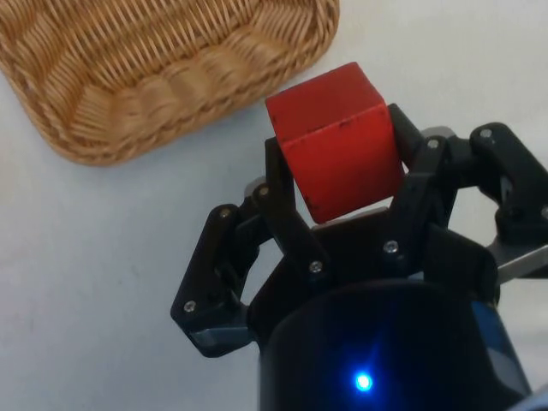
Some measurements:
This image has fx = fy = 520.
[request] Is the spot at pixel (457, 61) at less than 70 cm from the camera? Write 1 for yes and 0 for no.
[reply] 1
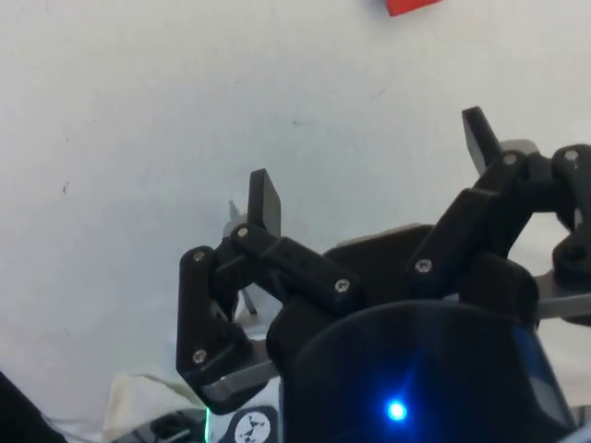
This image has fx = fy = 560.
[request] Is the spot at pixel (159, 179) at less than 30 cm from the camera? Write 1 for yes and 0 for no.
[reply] 0
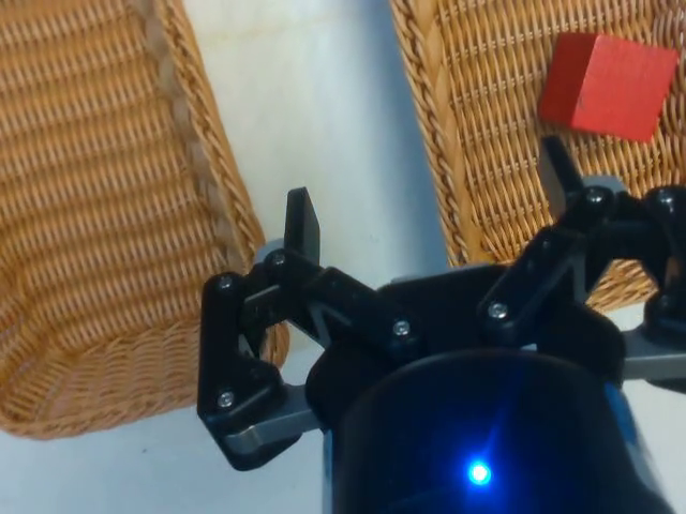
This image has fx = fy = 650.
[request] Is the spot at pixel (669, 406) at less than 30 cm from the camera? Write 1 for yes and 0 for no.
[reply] 0
